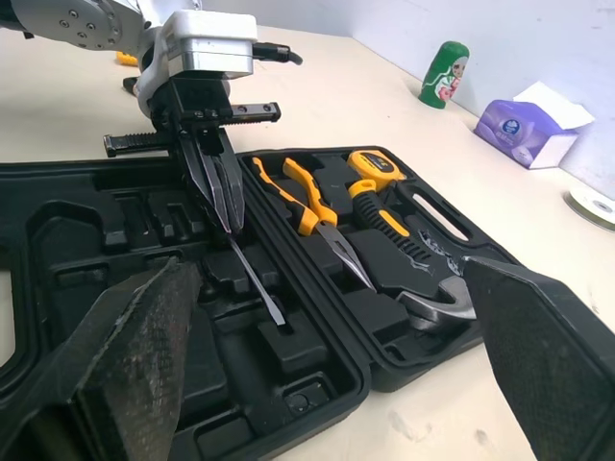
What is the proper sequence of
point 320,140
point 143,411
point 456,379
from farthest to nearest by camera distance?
1. point 320,140
2. point 456,379
3. point 143,411

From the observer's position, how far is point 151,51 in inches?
10.26

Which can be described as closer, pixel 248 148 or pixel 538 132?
pixel 248 148

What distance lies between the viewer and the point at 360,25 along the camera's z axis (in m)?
0.910

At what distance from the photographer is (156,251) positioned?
9.65 inches

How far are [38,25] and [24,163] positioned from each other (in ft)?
0.334

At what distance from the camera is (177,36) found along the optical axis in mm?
197

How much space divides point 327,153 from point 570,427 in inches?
13.46

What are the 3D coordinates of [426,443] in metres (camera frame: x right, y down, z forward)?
(0.065, 0.116, 0.206)

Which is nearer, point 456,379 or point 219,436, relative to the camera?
point 219,436

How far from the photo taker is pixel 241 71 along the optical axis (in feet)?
0.703

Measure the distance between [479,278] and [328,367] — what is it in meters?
0.137

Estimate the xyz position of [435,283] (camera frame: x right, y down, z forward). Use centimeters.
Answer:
(9.2, 3.7, 27.2)

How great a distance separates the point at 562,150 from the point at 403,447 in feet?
1.959

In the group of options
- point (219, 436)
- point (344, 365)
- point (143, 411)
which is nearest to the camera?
point (143, 411)

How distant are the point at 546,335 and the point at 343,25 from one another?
1.038 metres

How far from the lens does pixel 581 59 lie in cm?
59.0

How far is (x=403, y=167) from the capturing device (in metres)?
0.396

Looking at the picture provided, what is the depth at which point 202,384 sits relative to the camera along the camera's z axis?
180mm

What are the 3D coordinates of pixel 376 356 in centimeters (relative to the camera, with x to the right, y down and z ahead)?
(3.8, 6.9, 20.8)

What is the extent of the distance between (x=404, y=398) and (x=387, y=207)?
158 mm

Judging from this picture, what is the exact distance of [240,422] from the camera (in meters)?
0.179

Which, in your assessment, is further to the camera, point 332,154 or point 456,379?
point 332,154
